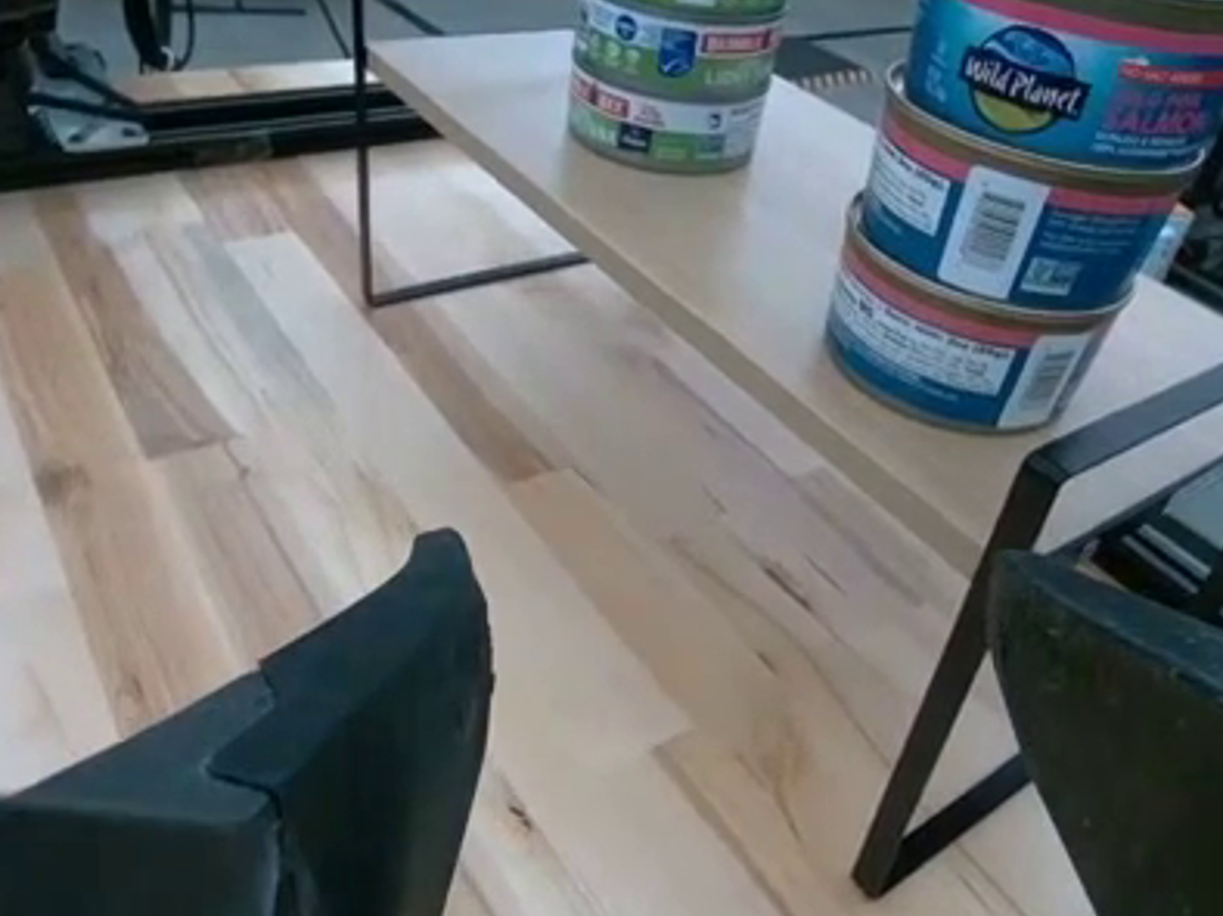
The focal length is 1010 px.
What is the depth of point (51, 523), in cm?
40.8
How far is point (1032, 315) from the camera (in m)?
0.265
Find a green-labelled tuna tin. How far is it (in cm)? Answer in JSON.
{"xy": [656, 131], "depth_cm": 40.4}
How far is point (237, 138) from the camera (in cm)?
69.4
